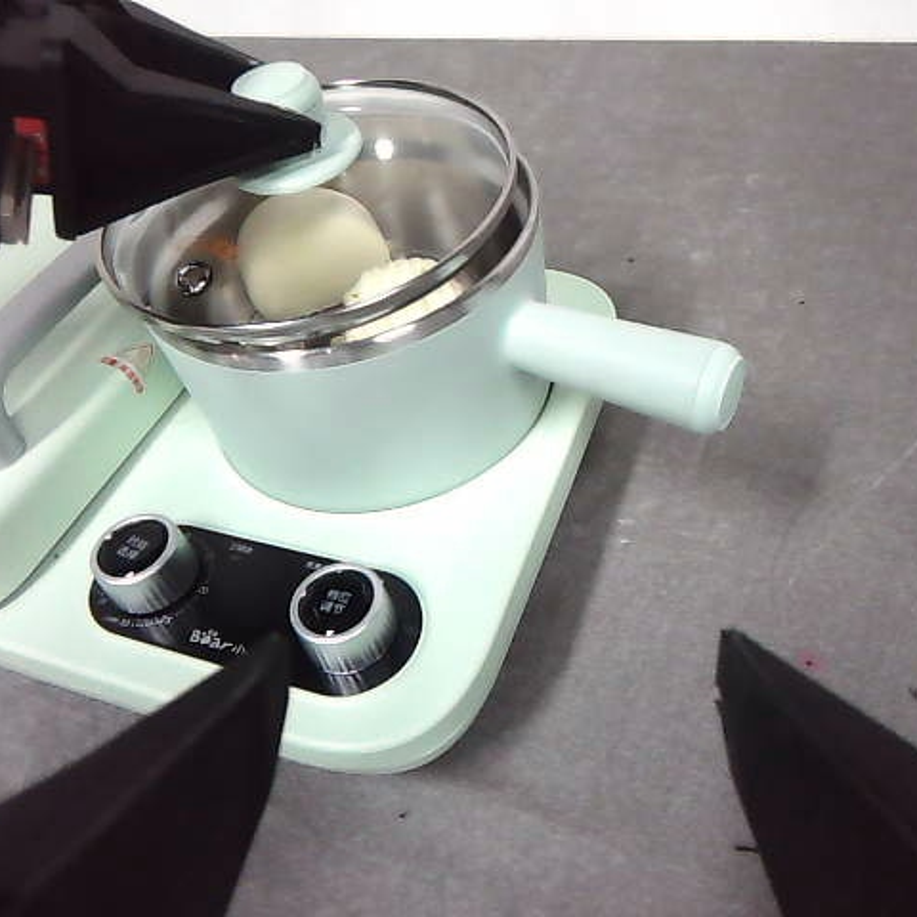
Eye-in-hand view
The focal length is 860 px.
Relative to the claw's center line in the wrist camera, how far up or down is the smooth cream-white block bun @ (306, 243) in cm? up by 2.5 centimetres
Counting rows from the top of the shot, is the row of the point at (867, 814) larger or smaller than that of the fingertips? larger
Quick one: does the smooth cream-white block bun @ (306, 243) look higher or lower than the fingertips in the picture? higher
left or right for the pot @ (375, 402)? left
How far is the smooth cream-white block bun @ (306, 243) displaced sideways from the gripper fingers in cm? left by 8.0 centimetres
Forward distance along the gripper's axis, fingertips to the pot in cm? ~17.9 centimetres
